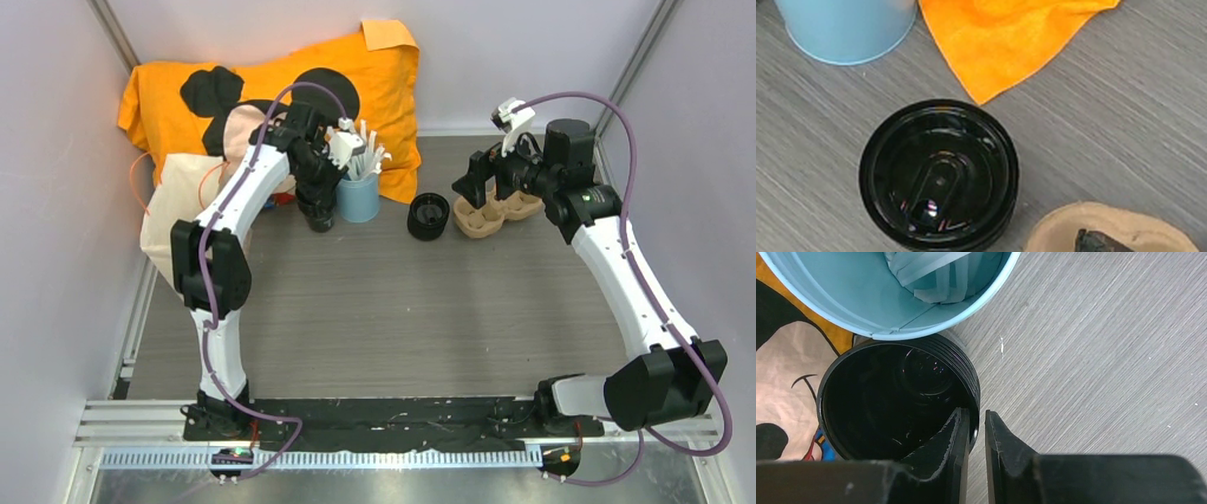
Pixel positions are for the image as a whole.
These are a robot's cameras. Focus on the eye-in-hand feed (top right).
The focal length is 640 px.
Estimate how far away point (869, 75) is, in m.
0.481
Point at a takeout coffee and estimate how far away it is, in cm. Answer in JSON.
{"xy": [939, 178], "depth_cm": 37.1}
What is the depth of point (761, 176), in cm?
46.0
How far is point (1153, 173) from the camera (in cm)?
44.1
